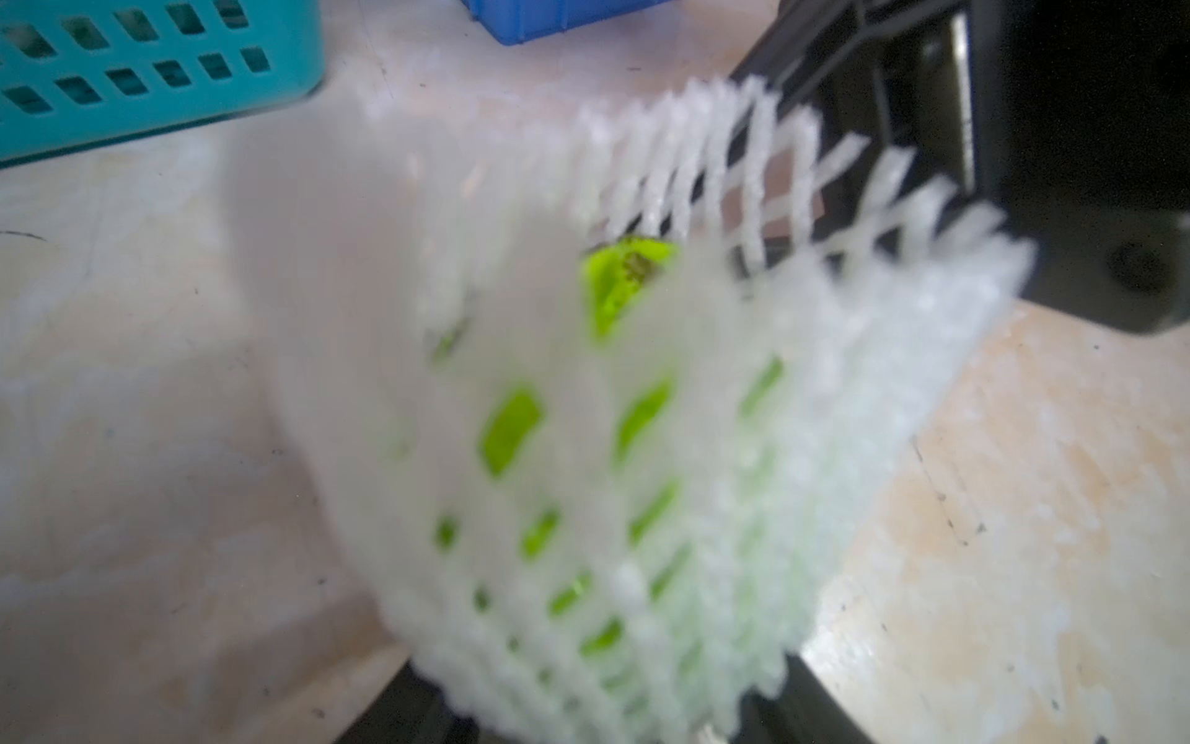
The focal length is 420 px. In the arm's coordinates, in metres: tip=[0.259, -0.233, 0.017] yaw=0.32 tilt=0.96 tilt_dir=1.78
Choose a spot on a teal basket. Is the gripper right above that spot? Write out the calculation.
Teal basket: at (109, 68)
Spot straight below the gripper: (596, 604)
Error right in the image ≈ -0.136 m
Error up in the image ≈ 0.116 m
Image right, in the arm's axes = (cos(yaw), sin(yaw)) = (cos(0.32), sin(0.32)) = (0.949, 0.315)
Image up, in the arm's axes = (-sin(yaw), cos(yaw)) = (-0.315, 0.949)
Move = error right × image right + error up × image up = -0.136 × (0.949, 0.315) + 0.116 × (-0.315, 0.949) = (-0.166, 0.067) m
Goal = tip + move = (0.259, -0.233) + (-0.166, 0.067) = (0.093, -0.166) m
Distance to move = √((-0.166)² + 0.067²) = 0.179 m
Lined up (within 0.02 m)? 0.179 ≥ 0.02, so no
